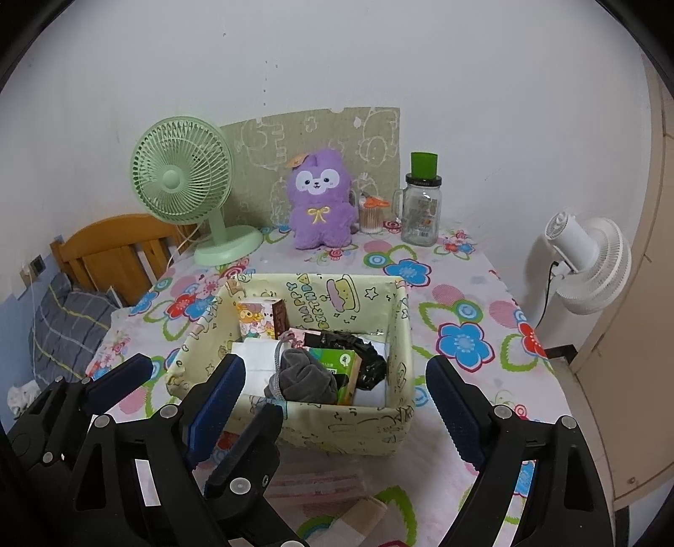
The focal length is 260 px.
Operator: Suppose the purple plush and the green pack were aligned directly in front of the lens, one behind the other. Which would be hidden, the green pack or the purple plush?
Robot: The purple plush
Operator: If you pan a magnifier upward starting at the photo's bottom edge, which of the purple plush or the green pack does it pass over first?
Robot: The green pack
